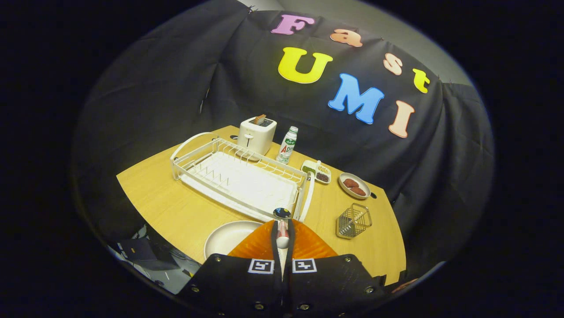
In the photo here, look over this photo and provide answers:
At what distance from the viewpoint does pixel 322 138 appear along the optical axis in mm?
895

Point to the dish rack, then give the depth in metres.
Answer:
(240,177), 0.477 metres

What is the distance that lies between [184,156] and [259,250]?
413 mm

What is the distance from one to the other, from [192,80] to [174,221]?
2.852 feet

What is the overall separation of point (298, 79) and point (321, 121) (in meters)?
0.35

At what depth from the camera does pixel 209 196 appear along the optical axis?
358 mm

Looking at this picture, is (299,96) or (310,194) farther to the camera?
(299,96)

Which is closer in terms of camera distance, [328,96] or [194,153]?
[194,153]

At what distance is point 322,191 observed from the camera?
58.1cm

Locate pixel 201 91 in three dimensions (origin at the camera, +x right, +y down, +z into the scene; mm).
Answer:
(-557, -552, 718)

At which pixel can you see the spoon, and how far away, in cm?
[282,227], 12.4 cm

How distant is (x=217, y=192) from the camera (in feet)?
1.06

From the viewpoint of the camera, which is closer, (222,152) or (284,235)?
(284,235)

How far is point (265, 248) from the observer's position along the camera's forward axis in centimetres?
8.6

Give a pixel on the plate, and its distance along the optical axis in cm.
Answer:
[227, 236], 26.7 cm

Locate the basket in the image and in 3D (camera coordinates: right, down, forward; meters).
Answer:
(353, 221), at (0.186, 0.176, 0.336)

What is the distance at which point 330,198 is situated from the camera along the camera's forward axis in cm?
54.3

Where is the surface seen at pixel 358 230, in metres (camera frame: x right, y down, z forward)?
(0.226, 0.232, 0.364)

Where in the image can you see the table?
(176, 212)

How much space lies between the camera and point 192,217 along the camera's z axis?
0.28 meters

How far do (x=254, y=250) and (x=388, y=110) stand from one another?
106.2 cm

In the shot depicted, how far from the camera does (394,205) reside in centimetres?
85.2
